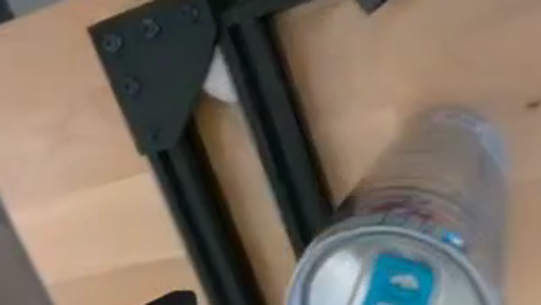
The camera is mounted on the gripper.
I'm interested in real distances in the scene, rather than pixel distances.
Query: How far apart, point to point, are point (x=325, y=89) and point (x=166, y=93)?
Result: Approx. 70 millimetres
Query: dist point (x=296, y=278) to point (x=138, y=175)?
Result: Approx. 188 millimetres
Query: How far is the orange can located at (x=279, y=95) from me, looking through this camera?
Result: Can't see any orange can
